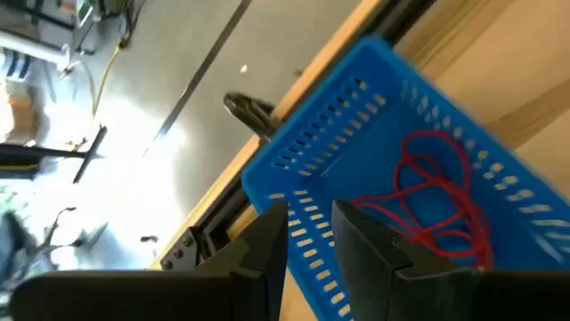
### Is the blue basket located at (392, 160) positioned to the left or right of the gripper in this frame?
right

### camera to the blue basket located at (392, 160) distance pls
18.3 cm

